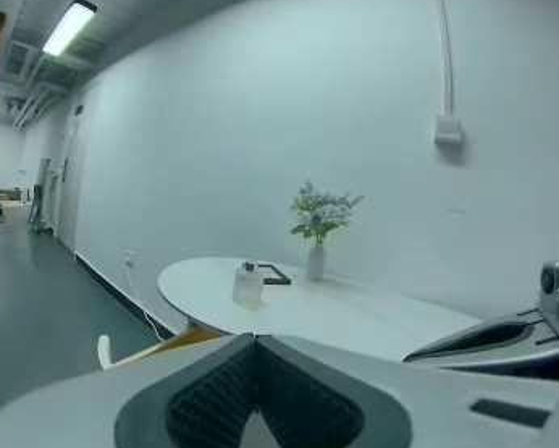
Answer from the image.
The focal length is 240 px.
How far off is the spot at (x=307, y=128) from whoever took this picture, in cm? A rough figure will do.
97
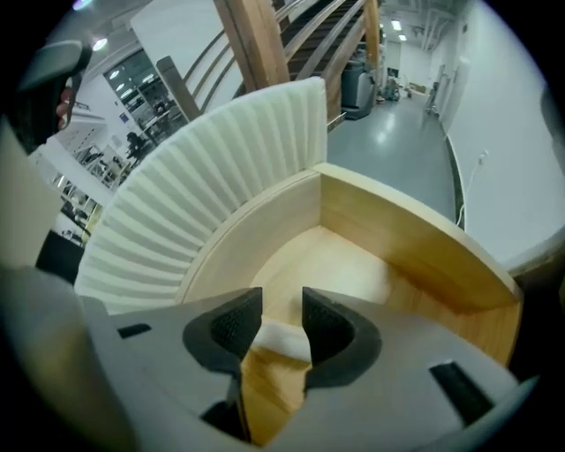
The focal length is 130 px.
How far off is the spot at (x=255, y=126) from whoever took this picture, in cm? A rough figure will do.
7
